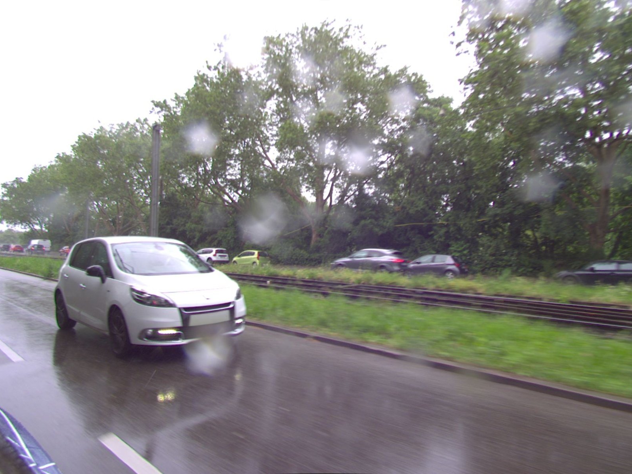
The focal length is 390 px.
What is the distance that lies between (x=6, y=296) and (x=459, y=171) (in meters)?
25.4

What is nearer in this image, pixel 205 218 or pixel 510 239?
pixel 510 239

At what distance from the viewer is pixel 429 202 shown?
29.2 meters

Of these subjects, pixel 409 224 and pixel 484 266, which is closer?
pixel 484 266

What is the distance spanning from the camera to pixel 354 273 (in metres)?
17.5

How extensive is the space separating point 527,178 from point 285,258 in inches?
841

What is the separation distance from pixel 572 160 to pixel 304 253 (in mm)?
22400

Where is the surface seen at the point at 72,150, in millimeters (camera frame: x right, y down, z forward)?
(-34836, -12077, 57618)

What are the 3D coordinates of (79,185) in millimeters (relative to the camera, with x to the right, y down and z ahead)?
(-32063, -6829, 54461)

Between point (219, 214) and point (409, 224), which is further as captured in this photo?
point (219, 214)

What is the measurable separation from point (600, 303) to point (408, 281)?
6.18 meters

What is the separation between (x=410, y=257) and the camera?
62.4ft

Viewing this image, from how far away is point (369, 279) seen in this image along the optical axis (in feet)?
53.8

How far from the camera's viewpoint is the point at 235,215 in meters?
39.5

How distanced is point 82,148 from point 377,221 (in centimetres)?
4200

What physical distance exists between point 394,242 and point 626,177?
52.2 feet

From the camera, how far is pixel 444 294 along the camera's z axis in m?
12.7

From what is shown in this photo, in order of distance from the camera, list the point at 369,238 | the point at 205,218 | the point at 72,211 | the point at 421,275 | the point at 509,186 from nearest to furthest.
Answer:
1. the point at 421,275
2. the point at 509,186
3. the point at 369,238
4. the point at 205,218
5. the point at 72,211

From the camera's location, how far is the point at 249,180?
1969 inches

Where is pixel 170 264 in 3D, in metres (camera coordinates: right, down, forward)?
(-2.85, 0.53, 7.82)

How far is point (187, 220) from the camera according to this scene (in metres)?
52.2

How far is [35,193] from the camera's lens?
71533 millimetres

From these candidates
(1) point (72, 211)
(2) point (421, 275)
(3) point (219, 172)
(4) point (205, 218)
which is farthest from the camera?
(1) point (72, 211)
